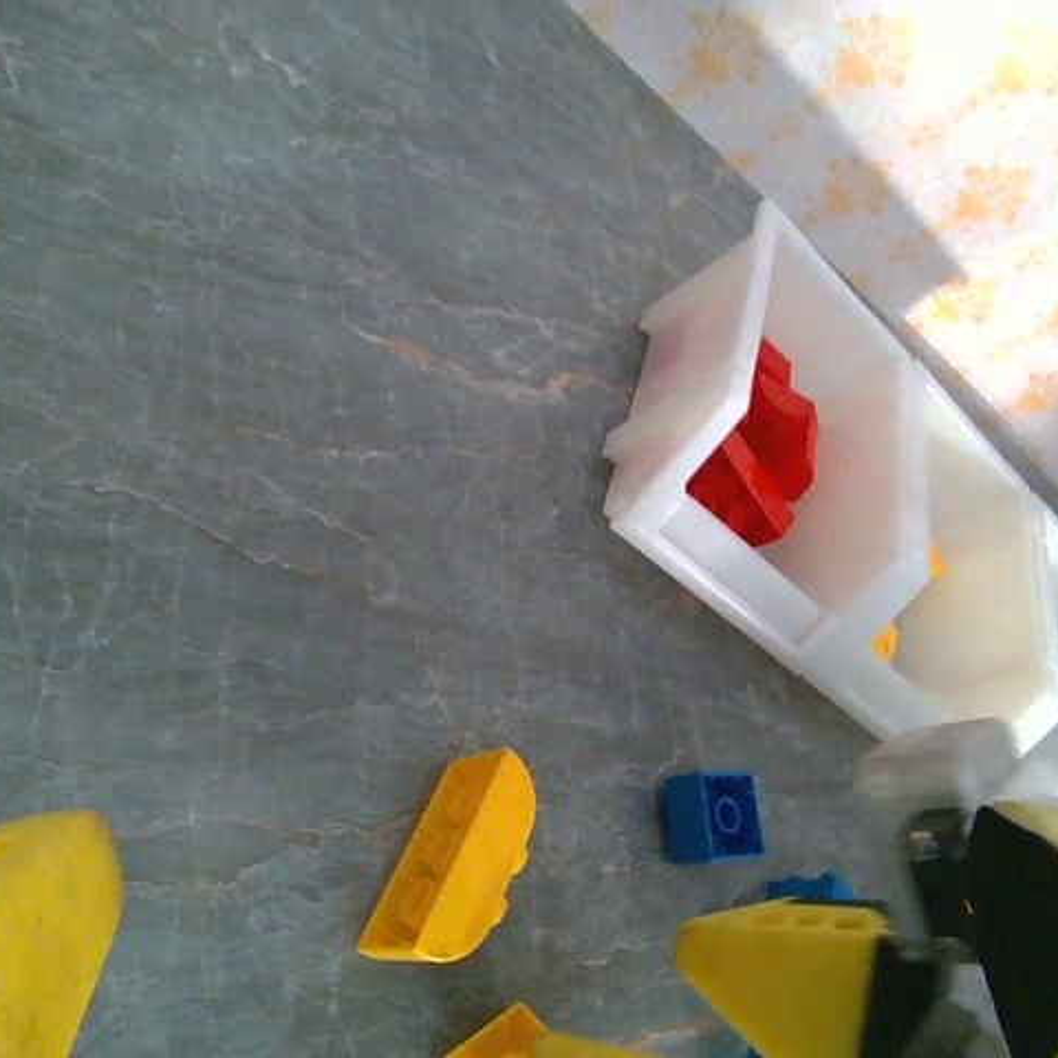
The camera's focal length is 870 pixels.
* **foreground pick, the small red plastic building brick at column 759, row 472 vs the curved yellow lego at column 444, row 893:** the curved yellow lego
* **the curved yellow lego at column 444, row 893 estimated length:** 63mm
